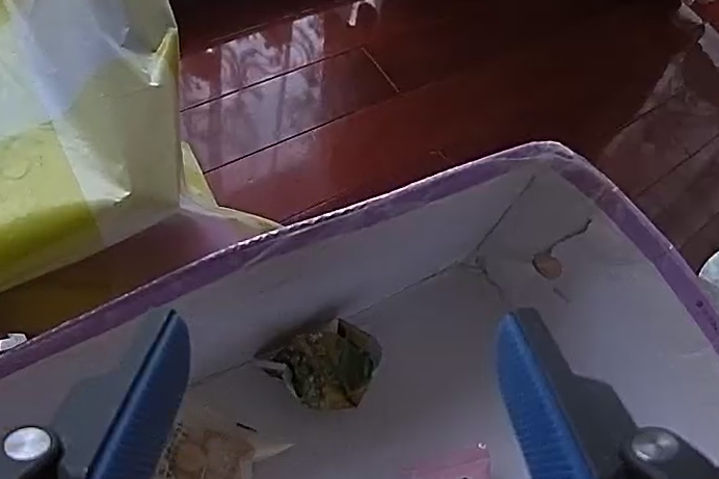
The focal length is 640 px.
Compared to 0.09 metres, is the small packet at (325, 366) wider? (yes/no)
no
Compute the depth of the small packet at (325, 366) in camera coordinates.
29.5 centimetres
